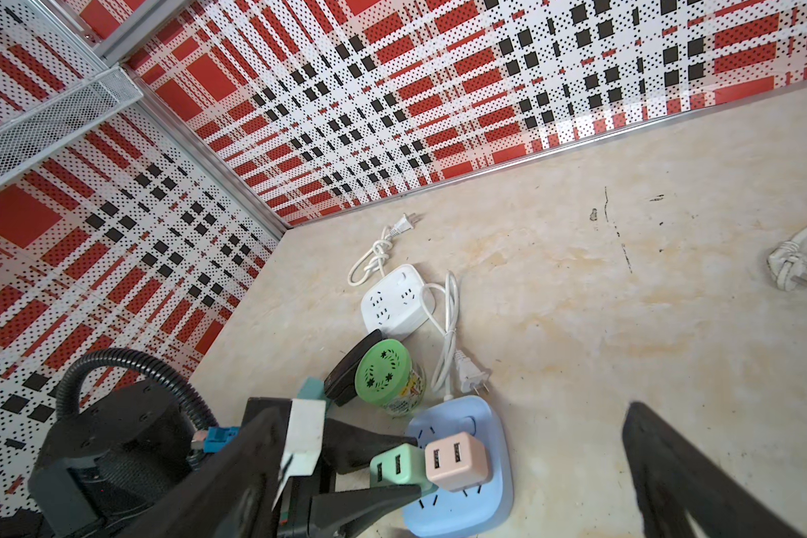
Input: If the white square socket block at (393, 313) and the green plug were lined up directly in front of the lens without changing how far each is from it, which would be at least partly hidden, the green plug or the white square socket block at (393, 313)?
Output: The white square socket block.
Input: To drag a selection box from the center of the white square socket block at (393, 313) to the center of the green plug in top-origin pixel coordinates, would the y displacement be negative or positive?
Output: Positive.
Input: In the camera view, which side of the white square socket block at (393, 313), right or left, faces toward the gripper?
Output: Right.
